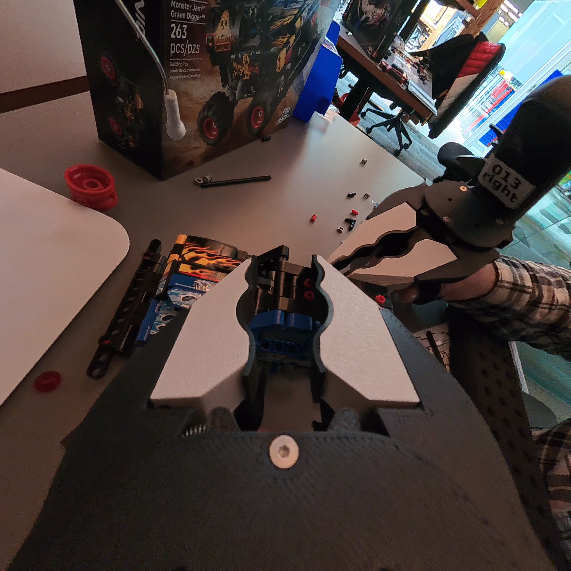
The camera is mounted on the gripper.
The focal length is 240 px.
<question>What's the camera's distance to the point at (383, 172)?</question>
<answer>I'd estimate 0.473 m.</answer>
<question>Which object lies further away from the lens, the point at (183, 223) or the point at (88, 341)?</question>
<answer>I think the point at (183, 223).</answer>
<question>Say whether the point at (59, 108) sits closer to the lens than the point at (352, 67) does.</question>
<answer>yes</answer>
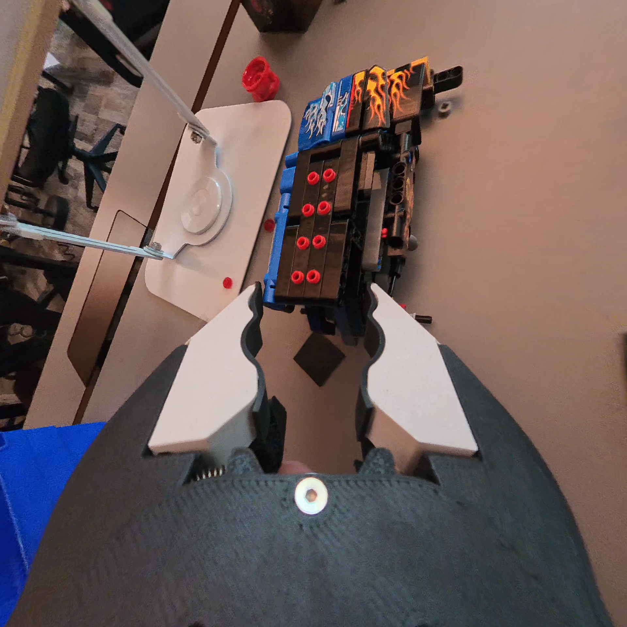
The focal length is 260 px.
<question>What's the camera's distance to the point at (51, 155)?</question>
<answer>I'd estimate 1.522 m.</answer>
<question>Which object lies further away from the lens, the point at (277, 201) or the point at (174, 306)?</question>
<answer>I think the point at (174, 306).</answer>
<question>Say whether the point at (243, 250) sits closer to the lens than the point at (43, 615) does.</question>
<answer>no</answer>
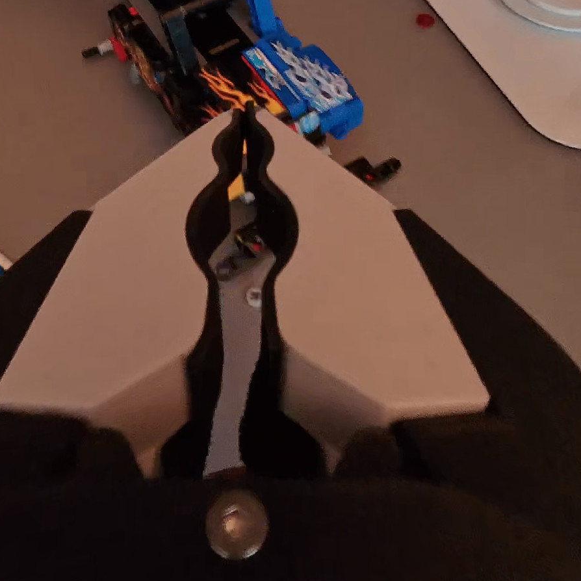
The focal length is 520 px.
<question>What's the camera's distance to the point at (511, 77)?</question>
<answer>I'd estimate 0.293 m.</answer>
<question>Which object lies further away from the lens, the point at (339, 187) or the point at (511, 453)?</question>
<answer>I think the point at (339, 187).</answer>
